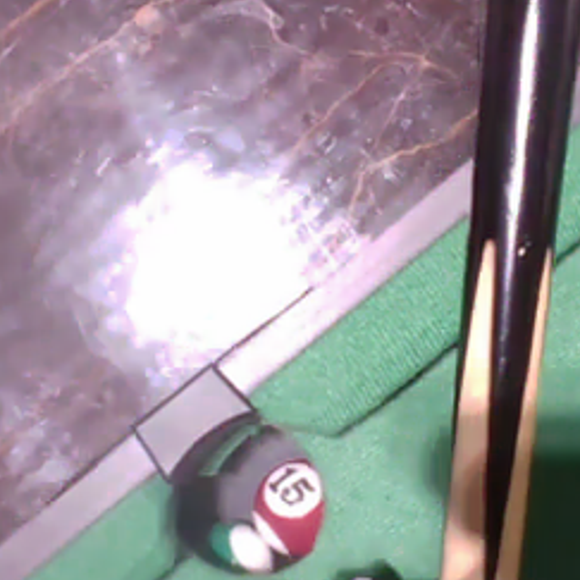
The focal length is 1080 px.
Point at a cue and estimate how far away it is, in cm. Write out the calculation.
Position in the image: (509, 165)
Endpoints: (465, 307), (544, 314)
Size in the image = √((544 − 465)² + (314 − 307)²) = 79 px
True size ≈ 1.6 cm
Depth = focal length × true size / size in the image = 1080 × 1.6 / 79 = 21.9 cm
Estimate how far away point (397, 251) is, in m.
0.23
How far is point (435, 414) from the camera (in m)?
0.25
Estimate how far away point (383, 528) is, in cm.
24.8
